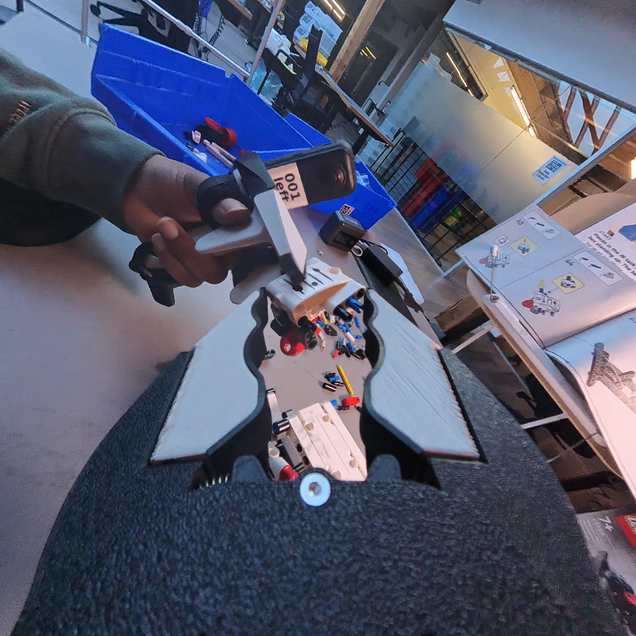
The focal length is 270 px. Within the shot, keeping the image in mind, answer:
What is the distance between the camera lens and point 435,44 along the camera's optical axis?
471.0 cm

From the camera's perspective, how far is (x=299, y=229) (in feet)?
1.735

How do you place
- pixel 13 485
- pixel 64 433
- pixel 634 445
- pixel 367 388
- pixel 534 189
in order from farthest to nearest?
pixel 534 189, pixel 634 445, pixel 64 433, pixel 13 485, pixel 367 388

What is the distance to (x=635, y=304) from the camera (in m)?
0.320

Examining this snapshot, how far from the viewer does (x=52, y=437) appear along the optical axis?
0.527 ft

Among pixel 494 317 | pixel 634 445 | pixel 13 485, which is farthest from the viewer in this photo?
pixel 494 317

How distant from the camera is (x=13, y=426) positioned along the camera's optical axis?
154 millimetres

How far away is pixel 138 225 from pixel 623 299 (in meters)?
0.525

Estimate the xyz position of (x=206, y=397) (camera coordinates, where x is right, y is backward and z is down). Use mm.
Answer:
(-31, -75, 22)

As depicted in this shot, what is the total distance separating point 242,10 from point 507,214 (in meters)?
3.646

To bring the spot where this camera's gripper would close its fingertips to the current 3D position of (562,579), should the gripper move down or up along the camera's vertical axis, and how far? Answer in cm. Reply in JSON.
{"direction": "down", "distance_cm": 5.8}

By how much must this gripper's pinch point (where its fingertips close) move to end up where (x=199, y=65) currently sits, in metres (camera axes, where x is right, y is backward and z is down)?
(-0.196, -0.288, -0.403)

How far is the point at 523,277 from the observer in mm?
380

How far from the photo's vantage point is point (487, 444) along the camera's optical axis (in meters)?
0.064

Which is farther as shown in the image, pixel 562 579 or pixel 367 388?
pixel 367 388

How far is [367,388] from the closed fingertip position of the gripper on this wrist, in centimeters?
8.2

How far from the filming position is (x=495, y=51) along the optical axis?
395.5 centimetres

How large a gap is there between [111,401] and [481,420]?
0.225 m

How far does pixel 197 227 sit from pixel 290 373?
0.566 ft

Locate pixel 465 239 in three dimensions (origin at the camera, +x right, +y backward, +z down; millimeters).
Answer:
(2516, -4550, -1336)

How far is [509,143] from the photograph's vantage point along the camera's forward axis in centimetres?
365.3

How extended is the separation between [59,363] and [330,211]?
0.601 metres

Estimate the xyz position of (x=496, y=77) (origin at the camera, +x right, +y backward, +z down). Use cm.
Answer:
(267.7, -399.8, -361.0)

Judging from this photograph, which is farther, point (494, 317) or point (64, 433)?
point (494, 317)

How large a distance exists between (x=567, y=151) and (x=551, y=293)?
14.985ft

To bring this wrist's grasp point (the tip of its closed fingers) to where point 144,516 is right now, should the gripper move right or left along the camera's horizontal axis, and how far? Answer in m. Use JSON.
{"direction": "left", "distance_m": 0.033}

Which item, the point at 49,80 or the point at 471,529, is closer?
the point at 471,529
